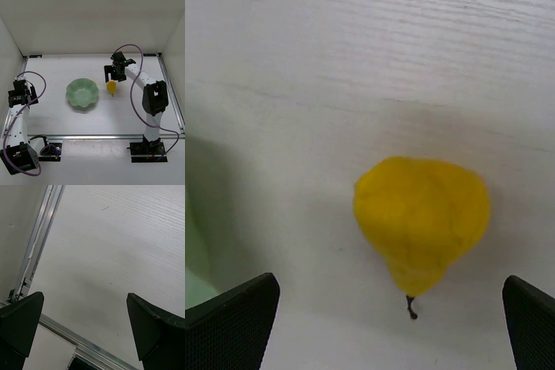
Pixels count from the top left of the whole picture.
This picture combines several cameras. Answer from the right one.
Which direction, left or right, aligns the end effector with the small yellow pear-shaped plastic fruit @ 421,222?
right
